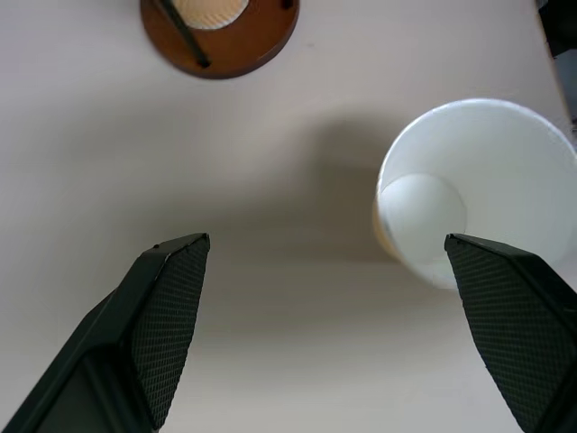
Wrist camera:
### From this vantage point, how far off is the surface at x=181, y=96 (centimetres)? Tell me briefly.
23.4 cm, roughly.

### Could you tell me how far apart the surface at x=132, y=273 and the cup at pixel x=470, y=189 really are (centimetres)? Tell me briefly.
Roughly 18.7 cm in a straight line.

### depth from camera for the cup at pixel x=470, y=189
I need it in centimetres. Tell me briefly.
Roughly 19.8 cm.

